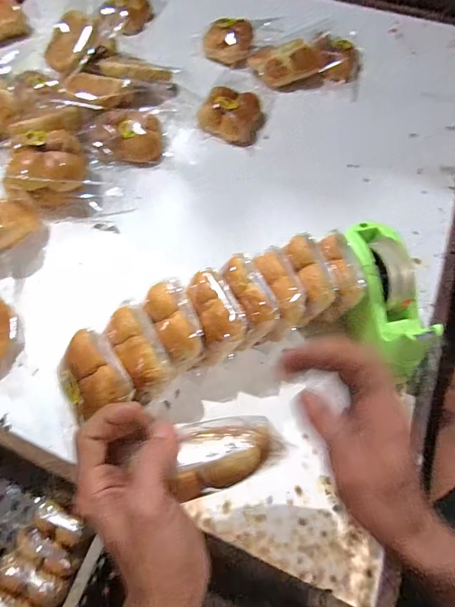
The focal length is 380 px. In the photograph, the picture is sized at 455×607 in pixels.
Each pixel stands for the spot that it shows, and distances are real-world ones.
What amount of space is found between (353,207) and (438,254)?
0.544ft

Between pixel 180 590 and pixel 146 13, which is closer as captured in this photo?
pixel 180 590

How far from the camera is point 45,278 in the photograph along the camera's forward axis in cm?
54.4

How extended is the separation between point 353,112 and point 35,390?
33.02 inches

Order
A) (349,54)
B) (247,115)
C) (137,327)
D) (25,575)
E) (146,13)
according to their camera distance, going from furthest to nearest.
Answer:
1. (146,13)
2. (349,54)
3. (247,115)
4. (25,575)
5. (137,327)

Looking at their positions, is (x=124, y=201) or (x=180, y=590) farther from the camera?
(x=124, y=201)

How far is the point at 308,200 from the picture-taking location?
0.690 meters

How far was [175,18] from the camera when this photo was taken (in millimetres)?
942

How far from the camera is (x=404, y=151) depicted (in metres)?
0.755

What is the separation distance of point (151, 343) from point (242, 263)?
14.5 centimetres

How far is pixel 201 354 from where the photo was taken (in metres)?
0.450

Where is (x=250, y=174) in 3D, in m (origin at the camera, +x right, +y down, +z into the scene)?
(0.043, -0.239, 0.698)

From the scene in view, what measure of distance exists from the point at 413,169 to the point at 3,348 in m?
0.760

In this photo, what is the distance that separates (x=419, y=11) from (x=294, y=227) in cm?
95.2

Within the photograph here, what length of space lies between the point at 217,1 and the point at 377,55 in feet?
1.445

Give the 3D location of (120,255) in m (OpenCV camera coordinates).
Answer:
(-0.169, -0.076, 0.590)

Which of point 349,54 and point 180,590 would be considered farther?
point 349,54

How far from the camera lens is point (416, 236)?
0.640 meters

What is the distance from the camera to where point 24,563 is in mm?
553

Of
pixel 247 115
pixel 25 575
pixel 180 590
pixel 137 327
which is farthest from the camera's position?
pixel 247 115

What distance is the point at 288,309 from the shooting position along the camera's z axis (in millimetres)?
467

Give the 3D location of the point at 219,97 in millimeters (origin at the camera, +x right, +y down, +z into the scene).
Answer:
(-16, -391, 714)

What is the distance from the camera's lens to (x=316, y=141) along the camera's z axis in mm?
771
